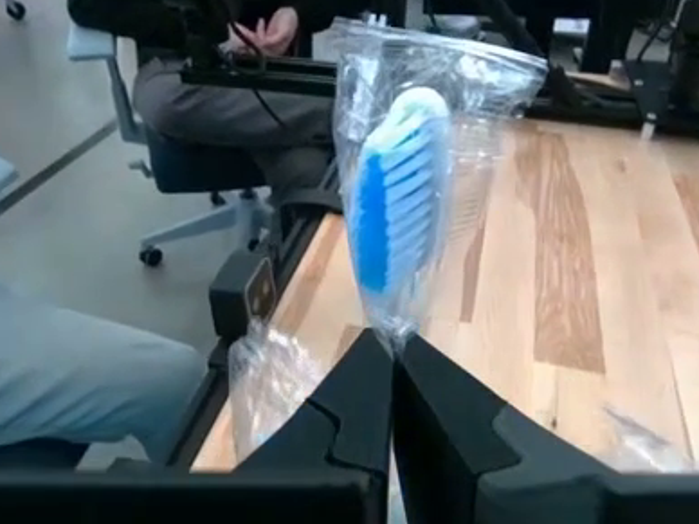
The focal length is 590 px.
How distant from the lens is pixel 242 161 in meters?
1.277

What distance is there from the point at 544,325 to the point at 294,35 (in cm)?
106.7

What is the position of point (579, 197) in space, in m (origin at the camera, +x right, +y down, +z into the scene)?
(0.223, -0.063, 0.575)

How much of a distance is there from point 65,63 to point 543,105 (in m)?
3.490

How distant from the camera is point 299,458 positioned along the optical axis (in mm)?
61

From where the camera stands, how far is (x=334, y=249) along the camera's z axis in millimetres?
501

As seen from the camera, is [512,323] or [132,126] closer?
[512,323]

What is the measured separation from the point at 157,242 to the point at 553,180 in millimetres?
1512

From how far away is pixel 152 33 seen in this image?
1.231 m

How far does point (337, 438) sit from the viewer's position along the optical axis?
6.6 centimetres

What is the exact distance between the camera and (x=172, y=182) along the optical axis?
1.316 metres

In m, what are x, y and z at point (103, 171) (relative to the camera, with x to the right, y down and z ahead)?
(-1.026, -0.375, 2.405)

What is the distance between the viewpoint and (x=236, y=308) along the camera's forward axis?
15.05 inches

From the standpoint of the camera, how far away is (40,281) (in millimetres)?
1828

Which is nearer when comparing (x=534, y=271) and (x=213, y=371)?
(x=213, y=371)

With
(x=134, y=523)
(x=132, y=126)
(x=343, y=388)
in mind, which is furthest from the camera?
(x=132, y=126)

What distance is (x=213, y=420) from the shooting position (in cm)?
35.8

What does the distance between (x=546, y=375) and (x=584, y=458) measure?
350 mm

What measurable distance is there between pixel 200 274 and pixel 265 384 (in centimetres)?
155.8

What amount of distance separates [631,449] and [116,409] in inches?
24.02

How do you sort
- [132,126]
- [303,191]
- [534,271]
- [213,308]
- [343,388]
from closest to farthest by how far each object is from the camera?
[343,388] → [213,308] → [534,271] → [303,191] → [132,126]

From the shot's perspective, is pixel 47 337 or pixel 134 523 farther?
pixel 47 337

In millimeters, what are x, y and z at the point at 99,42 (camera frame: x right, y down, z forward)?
(-537, -472, 1234)
